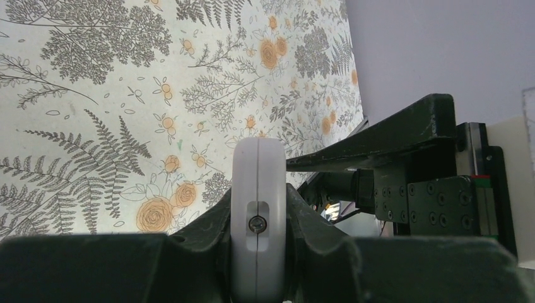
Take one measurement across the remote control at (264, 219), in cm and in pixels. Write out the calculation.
Physical size ≈ 1.6 cm
Endpoints: (231, 219), (285, 220)
Size in the image = sqrt((285 - 231)^2 + (220 - 219)^2) = 54 px
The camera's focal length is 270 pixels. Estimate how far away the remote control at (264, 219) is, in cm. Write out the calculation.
Depth = focal length * physical size / size in the image = 270 * 1.6 / 54 = 8.0 cm
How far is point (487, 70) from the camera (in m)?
0.59
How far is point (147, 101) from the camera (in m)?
0.27
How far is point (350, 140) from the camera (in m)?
0.16
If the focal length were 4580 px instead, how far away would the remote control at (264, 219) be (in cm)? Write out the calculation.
Depth = focal length * physical size / size in the image = 4580 * 1.6 / 54 = 135.7 cm
